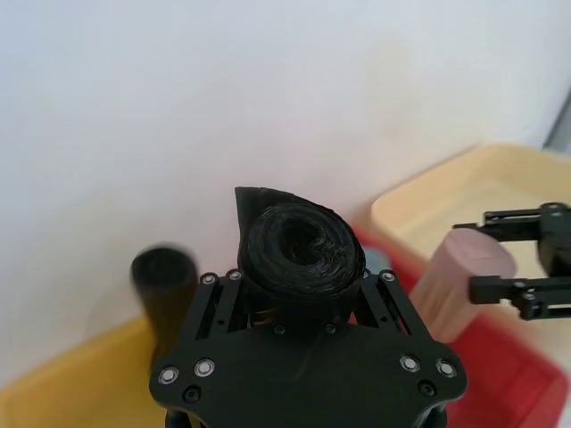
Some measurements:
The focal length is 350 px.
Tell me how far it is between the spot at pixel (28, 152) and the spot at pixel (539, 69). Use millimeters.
about 745 millimeters
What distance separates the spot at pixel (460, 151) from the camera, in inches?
about 22.4 inches
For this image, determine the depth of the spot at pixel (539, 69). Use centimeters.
about 60.1 centimeters
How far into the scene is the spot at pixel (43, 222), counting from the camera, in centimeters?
about 21.2 centimeters
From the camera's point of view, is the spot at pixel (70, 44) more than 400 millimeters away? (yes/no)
no
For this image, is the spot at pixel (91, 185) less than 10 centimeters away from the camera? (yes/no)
no
